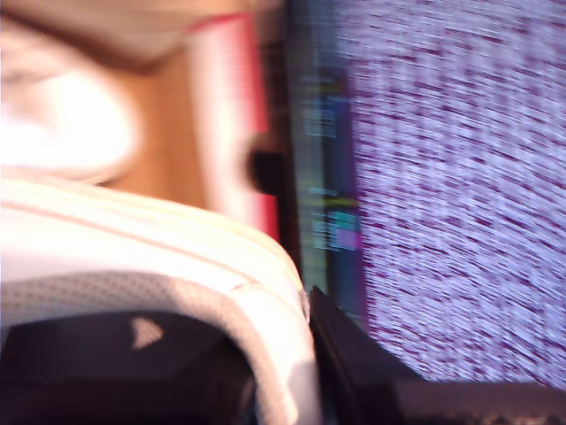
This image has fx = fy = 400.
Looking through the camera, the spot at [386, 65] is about 10.1 inches away.
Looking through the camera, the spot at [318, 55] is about 11.1 inches away.
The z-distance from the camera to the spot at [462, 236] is 9.3 inches.
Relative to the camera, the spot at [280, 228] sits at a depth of 11.7 inches.
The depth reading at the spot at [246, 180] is 10.9 inches.
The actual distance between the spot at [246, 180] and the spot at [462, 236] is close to 5.6 inches.
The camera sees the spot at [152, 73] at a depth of 12.3 inches.
